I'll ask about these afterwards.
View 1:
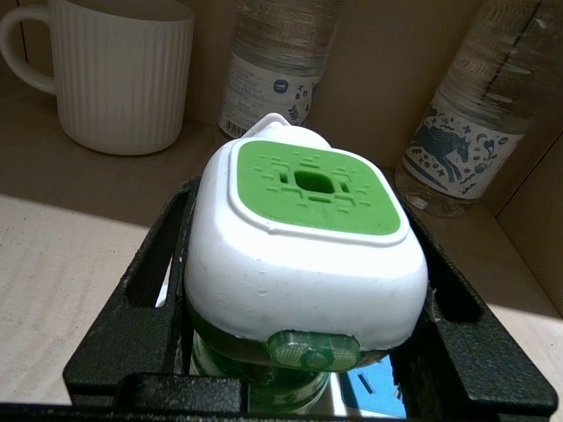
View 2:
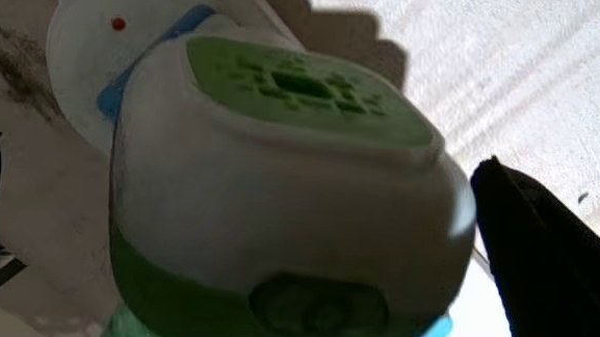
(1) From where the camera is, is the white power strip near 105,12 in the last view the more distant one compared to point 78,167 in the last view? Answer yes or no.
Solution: No.
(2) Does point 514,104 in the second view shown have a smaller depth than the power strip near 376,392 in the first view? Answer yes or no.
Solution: No.
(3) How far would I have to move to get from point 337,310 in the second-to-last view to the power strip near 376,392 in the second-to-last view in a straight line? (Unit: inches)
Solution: 4.3
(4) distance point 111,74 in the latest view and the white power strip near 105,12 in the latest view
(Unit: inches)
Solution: 0.5
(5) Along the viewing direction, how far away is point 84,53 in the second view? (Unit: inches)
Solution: 5.7
